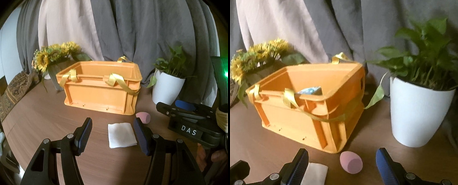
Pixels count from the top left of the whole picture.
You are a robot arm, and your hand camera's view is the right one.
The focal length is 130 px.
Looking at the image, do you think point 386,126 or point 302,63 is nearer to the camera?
point 386,126

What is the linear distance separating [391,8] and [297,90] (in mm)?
405

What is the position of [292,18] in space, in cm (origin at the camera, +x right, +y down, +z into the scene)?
(-19.6, -30.2, 43.0)

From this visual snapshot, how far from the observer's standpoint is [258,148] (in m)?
0.288

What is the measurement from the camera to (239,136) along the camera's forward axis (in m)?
0.340

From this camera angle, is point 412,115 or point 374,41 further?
point 374,41

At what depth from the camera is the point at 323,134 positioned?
9.92 inches

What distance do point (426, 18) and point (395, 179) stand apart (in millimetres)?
332

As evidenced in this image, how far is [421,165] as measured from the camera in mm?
205

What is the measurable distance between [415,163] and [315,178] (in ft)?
0.679

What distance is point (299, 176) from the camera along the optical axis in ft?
0.259

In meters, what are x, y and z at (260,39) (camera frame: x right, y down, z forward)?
(-0.391, -0.277, 0.507)

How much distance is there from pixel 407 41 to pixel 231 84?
120.9 centimetres

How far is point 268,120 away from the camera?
349mm

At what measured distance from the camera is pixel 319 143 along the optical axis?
252mm

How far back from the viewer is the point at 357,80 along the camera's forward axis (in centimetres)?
29.8
